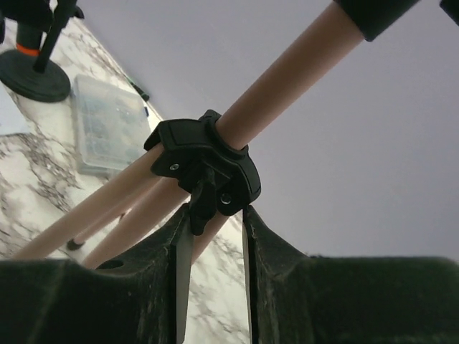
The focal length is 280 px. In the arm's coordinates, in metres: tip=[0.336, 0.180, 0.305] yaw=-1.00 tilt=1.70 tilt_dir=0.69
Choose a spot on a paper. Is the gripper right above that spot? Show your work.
Paper: at (13, 122)
Going straight down, the gripper lands at: (220, 210)
Offset right in the image ≈ -0.174 m
Offset up in the image ≈ 0.267 m
Image right, in the arm's axes = (cos(yaw), sin(yaw)) = (cos(-1.00), sin(-1.00)) = (0.540, -0.841)
Image up, in the arm's axes = (-sin(yaw), cos(yaw)) = (0.841, 0.540)
Move = offset right × image right + offset up × image up = -0.174 × (0.540, -0.841) + 0.267 × (0.841, 0.540) = (0.131, 0.291) m
Goal = tip + move = (0.336, 0.180) + (0.131, 0.291) = (0.467, 0.471) m
Length of the move = √(0.131² + 0.291²) = 0.319 m
Lined up (within 0.02 m)? 0.319 ≥ 0.02, so no
